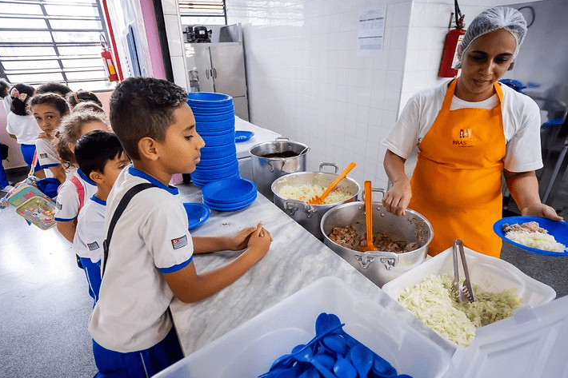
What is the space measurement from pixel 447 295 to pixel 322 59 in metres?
3.19

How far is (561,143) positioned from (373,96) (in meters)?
2.16

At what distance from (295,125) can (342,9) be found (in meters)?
1.70

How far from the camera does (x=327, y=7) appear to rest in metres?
3.24

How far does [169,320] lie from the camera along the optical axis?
1033 millimetres

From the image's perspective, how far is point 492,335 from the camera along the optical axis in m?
0.53

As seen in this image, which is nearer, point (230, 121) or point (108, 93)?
point (230, 121)

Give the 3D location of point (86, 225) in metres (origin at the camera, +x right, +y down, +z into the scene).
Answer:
(-0.98, 0.18, 1.44)

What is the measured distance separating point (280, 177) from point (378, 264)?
0.87 meters

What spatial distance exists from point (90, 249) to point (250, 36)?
4.72m

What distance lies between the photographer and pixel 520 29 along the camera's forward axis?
1.21 meters

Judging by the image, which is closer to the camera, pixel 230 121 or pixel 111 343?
pixel 111 343

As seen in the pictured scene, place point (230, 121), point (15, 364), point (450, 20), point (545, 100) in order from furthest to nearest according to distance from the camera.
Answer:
point (545, 100) > point (450, 20) > point (15, 364) > point (230, 121)

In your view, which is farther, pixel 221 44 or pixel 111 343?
pixel 221 44

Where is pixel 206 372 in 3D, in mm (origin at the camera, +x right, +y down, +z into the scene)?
(-187, 441, 684)

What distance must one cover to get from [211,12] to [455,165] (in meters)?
6.42

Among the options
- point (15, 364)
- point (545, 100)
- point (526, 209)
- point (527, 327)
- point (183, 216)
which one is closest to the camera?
point (527, 327)

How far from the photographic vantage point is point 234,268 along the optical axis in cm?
103

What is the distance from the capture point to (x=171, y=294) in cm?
99

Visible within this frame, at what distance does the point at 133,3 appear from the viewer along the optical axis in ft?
7.88

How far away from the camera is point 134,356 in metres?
1.06

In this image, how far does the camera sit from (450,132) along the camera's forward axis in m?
1.42

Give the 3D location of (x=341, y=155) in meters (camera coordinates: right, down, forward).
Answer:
(0.71, -0.42, 3.58)
